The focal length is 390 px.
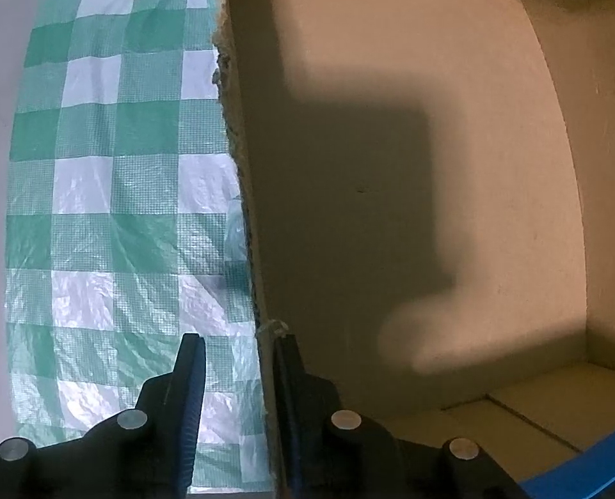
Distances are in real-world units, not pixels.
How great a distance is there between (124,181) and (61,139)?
4.5 centimetres

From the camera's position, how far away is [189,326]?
0.584 feet

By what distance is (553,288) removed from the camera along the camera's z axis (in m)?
0.21

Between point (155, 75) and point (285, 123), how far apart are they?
73mm

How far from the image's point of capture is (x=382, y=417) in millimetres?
191

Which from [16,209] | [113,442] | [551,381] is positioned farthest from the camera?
[551,381]

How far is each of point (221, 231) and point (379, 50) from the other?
131mm

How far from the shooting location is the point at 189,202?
0.587 ft

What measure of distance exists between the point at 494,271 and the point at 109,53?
24.3 cm

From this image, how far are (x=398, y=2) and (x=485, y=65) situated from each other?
6.5cm

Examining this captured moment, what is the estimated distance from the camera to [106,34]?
0.17 m

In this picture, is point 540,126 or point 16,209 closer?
point 16,209

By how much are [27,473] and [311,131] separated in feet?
0.59

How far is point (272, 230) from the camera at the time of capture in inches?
7.23

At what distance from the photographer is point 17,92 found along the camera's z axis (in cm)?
16.4

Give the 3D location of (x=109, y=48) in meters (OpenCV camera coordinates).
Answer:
(-0.103, -0.111, 0.173)

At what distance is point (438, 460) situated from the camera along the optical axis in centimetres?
7.3

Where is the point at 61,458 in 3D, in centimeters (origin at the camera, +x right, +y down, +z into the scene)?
(-5.0, 4.6, 6.2)

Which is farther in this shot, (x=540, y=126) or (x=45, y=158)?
(x=540, y=126)

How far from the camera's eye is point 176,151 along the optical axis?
178mm

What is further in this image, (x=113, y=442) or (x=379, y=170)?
(x=379, y=170)

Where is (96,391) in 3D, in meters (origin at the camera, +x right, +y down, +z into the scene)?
(-0.105, 0.074, 0.169)

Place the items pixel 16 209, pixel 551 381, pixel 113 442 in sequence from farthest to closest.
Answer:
pixel 551 381 > pixel 16 209 > pixel 113 442
